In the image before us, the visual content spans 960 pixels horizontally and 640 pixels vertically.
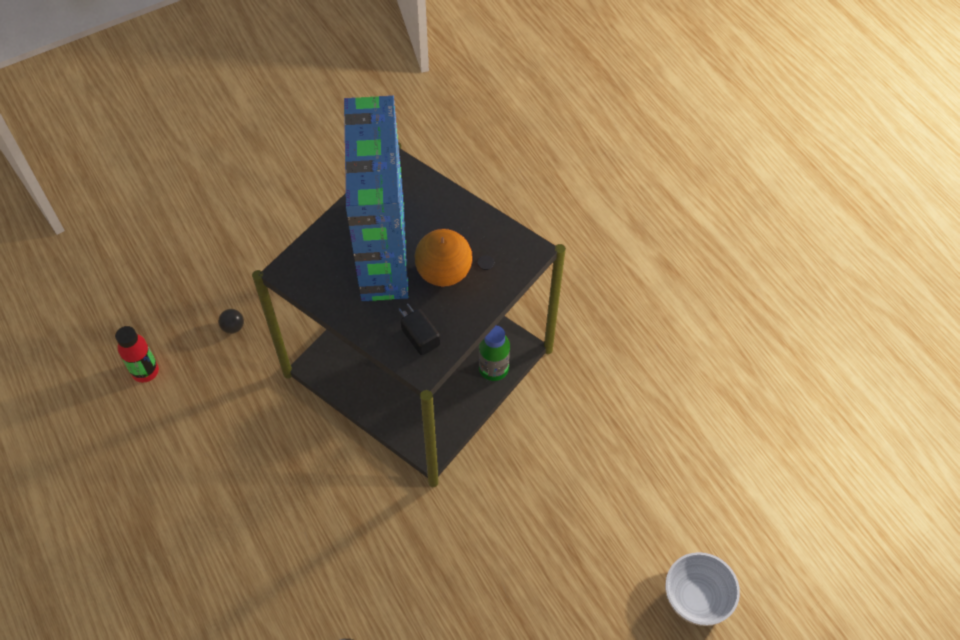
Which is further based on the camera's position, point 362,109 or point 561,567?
point 561,567

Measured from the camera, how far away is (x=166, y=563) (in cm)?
151.0

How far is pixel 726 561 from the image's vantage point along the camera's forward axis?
1.516 metres

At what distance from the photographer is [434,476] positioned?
5.048 ft

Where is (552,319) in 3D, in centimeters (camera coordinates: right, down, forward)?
(10.8, -0.1, 159.9)

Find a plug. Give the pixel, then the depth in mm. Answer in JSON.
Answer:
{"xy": [419, 330], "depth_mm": 1351}

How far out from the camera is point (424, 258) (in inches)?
54.16

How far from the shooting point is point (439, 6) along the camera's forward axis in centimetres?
209.1

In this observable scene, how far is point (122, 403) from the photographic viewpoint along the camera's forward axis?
1.640m

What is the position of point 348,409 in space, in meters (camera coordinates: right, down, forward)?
(-0.198, 0.134, 1.618)

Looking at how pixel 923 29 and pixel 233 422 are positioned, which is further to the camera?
pixel 923 29

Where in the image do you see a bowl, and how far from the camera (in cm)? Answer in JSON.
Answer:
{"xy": [702, 589], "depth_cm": 149.1}

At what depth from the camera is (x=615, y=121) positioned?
194.0 centimetres

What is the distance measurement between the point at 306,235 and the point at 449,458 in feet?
1.272

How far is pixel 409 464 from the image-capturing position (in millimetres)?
1589

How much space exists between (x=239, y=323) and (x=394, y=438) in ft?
1.031

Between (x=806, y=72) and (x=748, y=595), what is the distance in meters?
1.015

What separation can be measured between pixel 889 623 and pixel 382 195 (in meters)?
0.904

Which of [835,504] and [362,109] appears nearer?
[362,109]
